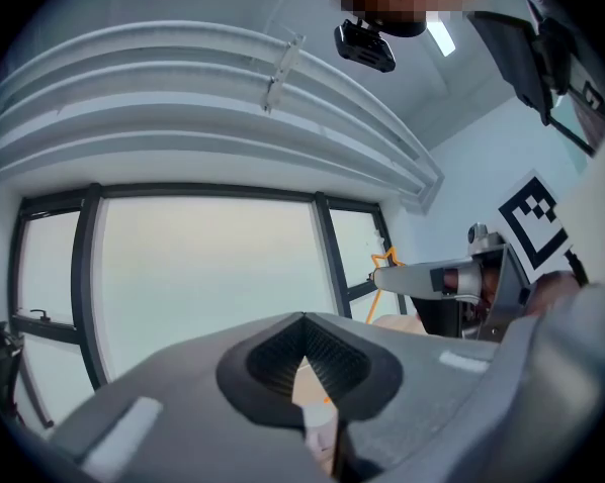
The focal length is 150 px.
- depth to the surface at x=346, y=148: 1069 mm
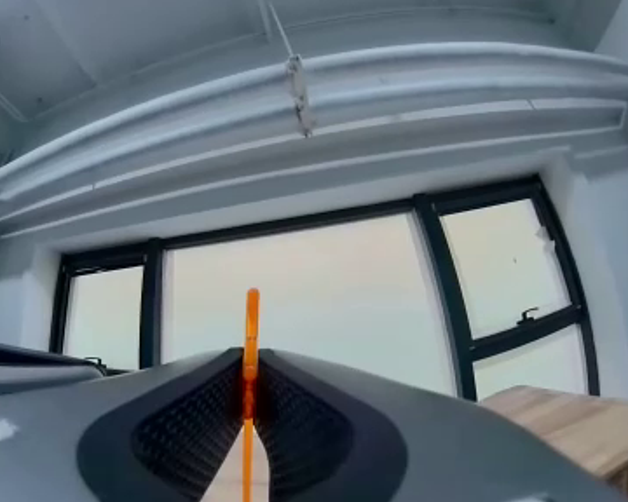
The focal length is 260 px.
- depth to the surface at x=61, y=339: 1321 mm
